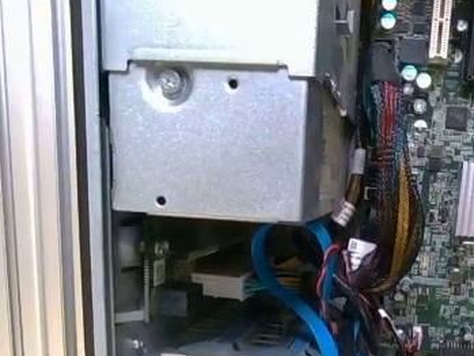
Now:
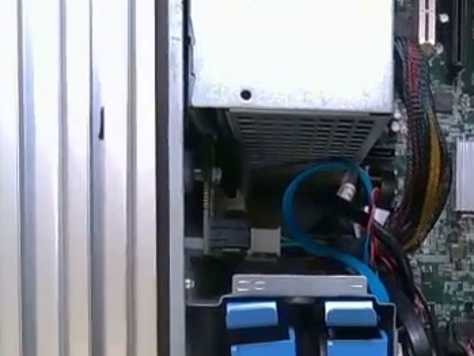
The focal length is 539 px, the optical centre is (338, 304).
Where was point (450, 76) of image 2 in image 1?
[467, 88]
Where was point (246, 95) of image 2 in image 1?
[161, 201]
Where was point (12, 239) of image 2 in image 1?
[51, 231]
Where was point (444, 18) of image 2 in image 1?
[462, 26]
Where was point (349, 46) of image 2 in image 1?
[260, 153]
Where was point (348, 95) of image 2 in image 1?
[257, 203]
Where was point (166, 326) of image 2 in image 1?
out of view
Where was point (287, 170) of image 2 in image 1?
hidden
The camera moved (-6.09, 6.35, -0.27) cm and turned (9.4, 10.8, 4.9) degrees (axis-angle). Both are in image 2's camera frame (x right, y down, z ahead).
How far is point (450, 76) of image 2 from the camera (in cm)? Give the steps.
Match in image 1: (467, 88)
Lens distortion: small
With the camera's turn undone = (467, 88) rotated by (-9.4, -10.8, -4.9) degrees = (345, 184)
Parallax in y = 184 - 76 = 108 px
Pixels from centre = 184 - 304 = -120 px
Depth = (focal length · move down - pixels from centre · move ahead) / parallax = (539 · 6.35 - (-120) · (-0.27)) / 108 = (3422.65 - 32.4) / 108 = 3390.25 / 108 = 31.4 cm
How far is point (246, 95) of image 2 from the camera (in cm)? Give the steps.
Match in image 1: (161, 201)
Lens distortion: small
With the camera's turn undone = (161, 201) rotated by (-9.4, -10.8, -4.9) degrees = (38, 307)
Parallax in y = 307 - 95 = 212 px
Pixels from centre = 307 - 304 = 3 px
Depth = (focal length · move down - pixels from centre · move ahead) / parallax = (539 · 6.35 - 3 · (-0.27)) / 212 = (3422.65 - (-0.81)) / 212 = 3423.46 / 212 = 16.1 cm
